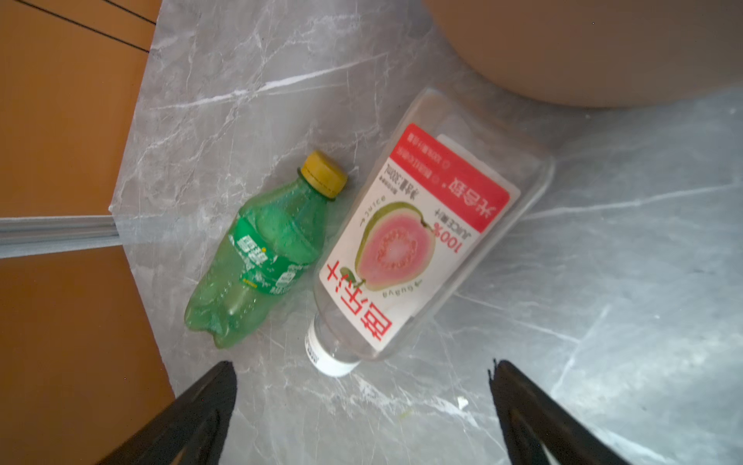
fingertips to the white cap under 29 millimetres?
No

to get to the guava juice bottle seen at column 457, row 176, which way does the gripper go and how far on each axis
Roughly is fine. Reply in plain English.
To bring the fingertips to the guava juice bottle seen at column 457, row 176, the gripper must move 39 millimetres to the right, 57 millimetres up and 38 millimetres forward.

